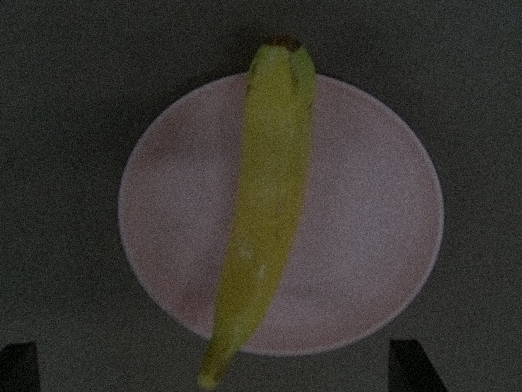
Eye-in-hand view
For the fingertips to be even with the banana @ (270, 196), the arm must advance 15.1 centimeters.
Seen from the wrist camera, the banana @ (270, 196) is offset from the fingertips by 2.1 centimeters right.
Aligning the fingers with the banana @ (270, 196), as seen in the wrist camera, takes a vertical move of 1.0 centimeters up.
